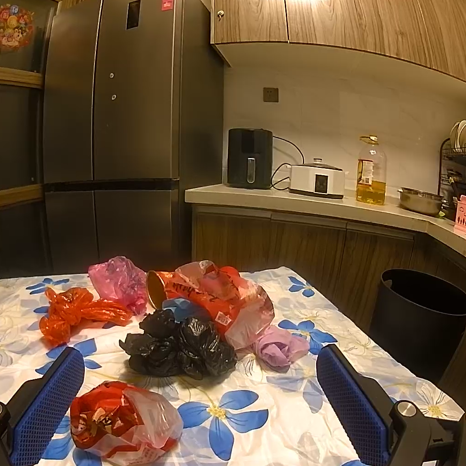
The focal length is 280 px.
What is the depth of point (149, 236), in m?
1.08
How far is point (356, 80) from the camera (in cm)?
111.7
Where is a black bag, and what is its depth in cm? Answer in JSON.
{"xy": [180, 349], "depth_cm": 31.7}
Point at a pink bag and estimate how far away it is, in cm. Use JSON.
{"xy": [118, 282], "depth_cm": 46.2}
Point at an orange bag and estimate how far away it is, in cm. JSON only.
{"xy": [77, 314], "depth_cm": 39.7}
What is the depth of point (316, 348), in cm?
39.2
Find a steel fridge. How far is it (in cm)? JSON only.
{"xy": [127, 133], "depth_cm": 95.9}
